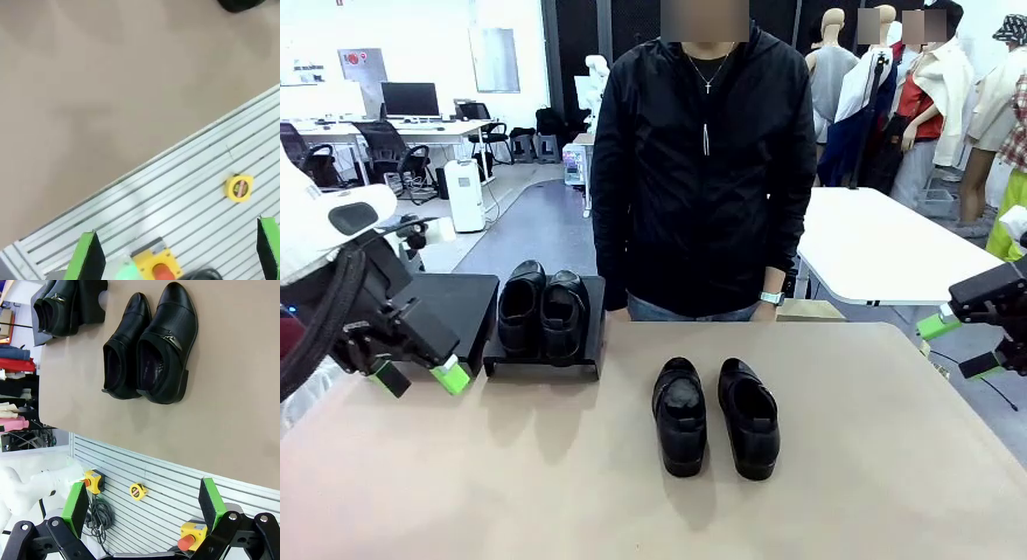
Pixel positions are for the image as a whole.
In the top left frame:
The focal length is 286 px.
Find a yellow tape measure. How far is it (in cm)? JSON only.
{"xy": [239, 187], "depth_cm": 60.1}
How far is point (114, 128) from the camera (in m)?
0.391
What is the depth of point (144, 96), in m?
0.398
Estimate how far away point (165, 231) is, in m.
0.585
